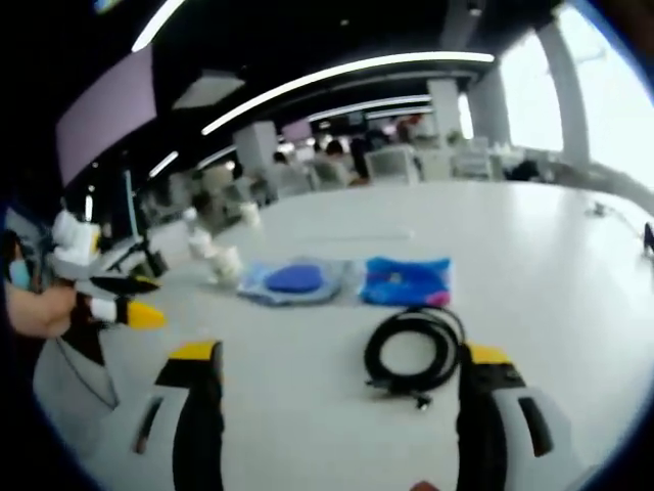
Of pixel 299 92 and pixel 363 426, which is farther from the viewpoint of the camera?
pixel 299 92

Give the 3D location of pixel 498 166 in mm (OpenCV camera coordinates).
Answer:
(2214, -1149, 2203)

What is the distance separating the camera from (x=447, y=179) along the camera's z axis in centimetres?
266.0

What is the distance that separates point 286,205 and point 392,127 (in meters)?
4.613

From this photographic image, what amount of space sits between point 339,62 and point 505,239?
4072mm

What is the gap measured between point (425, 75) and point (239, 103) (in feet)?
13.522

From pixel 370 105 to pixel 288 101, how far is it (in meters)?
1.923

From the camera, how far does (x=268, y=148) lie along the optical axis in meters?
4.286

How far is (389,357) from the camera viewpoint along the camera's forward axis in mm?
214

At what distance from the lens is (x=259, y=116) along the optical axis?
13.722ft

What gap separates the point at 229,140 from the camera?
14.129 feet

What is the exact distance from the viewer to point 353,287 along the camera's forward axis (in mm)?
343

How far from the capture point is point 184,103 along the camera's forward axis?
7.038 feet

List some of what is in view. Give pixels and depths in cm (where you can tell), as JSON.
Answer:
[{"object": "cable", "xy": [416, 350]}, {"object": "bottle", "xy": [201, 240], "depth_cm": 41.1}, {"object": "blue bags", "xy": [406, 280], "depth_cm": 31.2}]

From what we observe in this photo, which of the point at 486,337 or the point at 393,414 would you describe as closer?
the point at 393,414

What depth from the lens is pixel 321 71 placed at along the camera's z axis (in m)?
2.880

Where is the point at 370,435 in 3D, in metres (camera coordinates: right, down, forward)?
(0.030, 0.163, 0.138)

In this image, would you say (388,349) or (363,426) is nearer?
(363,426)
